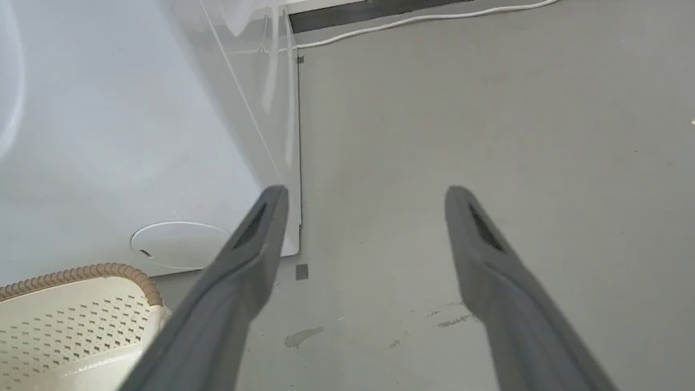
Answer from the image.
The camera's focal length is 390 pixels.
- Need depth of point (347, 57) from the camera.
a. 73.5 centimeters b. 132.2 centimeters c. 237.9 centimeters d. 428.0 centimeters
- a
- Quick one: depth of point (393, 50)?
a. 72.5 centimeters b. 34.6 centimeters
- a
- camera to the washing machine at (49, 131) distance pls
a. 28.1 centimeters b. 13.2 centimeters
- a
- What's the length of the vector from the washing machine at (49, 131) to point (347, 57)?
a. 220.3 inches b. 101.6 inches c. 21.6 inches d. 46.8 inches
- c
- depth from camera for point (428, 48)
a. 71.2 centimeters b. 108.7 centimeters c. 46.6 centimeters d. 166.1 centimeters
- a
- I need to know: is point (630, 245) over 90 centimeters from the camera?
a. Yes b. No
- b
